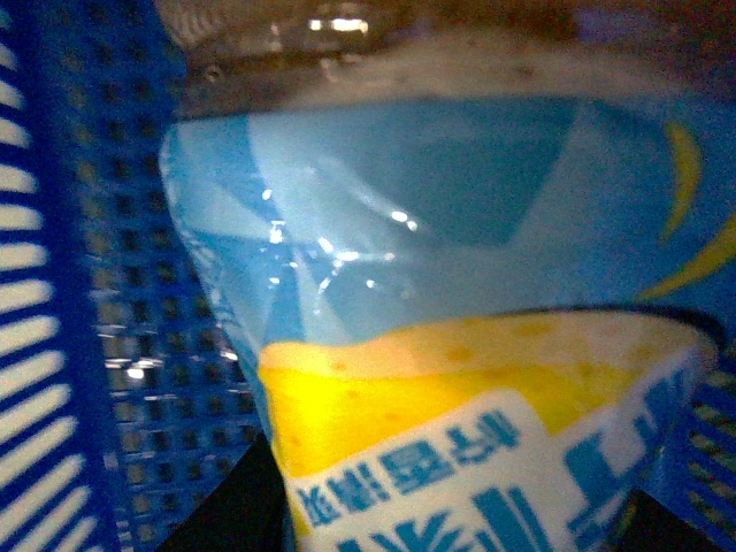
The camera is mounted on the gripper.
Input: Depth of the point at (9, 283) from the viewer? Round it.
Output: Approximately 16 cm
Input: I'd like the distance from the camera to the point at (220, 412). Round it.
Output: Approximately 19 cm
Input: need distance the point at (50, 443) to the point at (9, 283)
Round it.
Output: Approximately 6 cm
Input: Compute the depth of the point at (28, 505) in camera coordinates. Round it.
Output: Approximately 16 cm
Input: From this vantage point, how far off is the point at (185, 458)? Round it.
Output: Approximately 19 cm
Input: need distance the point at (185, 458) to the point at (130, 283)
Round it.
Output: Approximately 8 cm
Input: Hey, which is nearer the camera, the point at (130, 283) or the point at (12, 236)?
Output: The point at (12, 236)
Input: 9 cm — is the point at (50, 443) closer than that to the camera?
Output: No
